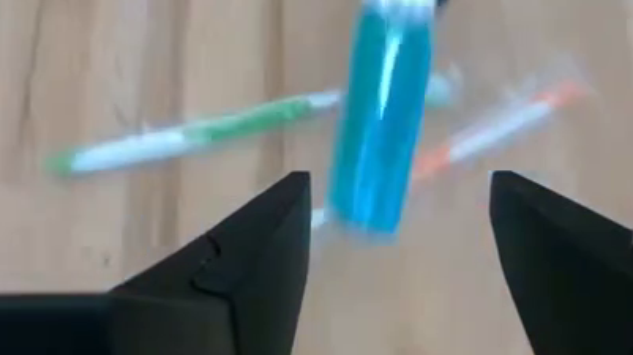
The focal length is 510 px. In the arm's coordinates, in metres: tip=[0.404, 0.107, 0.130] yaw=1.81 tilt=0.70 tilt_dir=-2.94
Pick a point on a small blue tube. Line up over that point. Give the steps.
Small blue tube: pixel (392, 48)
Going straight down, the gripper lands at: (382, 216)
Offset right in the picture ≈ 0.001 m
Offset up in the picture ≈ 0.044 m
Picture right, in the arm's axes = (cos(yaw), sin(yaw)) = (cos(1.81), sin(1.81)) = (-0.237, 0.972)
Picture up, in the arm's axes = (-sin(yaw), cos(yaw)) = (-0.972, -0.237)
Move = offset right × picture right + offset up × picture up = 0.001 × (-0.237, 0.972) + 0.044 × (-0.972, -0.237) = (-0.043, -0.009) m
Target = tip + move = (0.404, 0.107) + (-0.043, -0.009) = (0.361, 0.098) m
Distance to move = √((-0.043)² + (-0.009)²) = 0.044 m
Already lined up (within 0.02 m)? 0.044 ≥ 0.02, so no
